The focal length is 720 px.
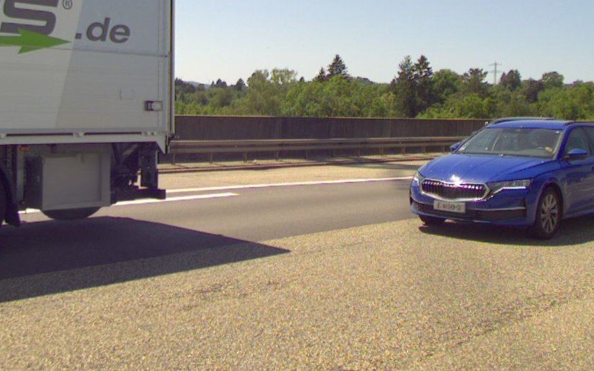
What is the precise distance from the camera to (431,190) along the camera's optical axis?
9728mm

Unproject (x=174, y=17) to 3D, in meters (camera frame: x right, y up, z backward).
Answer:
(-1.54, 2.03, -8.80)

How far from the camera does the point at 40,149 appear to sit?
8.12 m

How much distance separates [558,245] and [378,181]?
8.07 meters

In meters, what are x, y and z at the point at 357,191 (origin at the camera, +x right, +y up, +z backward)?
(1.14, -0.10, -14.35)

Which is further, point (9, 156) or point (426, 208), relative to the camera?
point (426, 208)

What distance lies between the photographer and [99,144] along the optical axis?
878cm

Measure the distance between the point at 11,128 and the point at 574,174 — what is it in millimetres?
7045

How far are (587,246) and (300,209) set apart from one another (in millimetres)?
4129

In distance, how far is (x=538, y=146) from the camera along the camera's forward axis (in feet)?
33.0

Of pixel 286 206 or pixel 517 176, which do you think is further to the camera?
pixel 286 206

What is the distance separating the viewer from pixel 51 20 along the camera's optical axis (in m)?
7.49

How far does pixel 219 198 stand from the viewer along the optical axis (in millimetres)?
12839

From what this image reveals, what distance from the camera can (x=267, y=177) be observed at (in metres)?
17.4

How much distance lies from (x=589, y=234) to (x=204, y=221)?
197 inches

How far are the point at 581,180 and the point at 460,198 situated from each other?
181 centimetres

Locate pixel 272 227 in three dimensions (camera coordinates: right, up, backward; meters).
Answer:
(-0.36, -0.52, -9.65)

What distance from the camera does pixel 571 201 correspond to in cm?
968

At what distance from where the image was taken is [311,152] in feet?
80.0

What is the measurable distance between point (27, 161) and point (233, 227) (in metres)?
2.84

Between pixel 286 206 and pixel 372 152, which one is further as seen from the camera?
pixel 372 152

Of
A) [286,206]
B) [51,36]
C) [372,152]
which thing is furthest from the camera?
[372,152]

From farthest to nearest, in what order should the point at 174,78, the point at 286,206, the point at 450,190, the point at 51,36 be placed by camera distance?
the point at 286,206
the point at 450,190
the point at 174,78
the point at 51,36
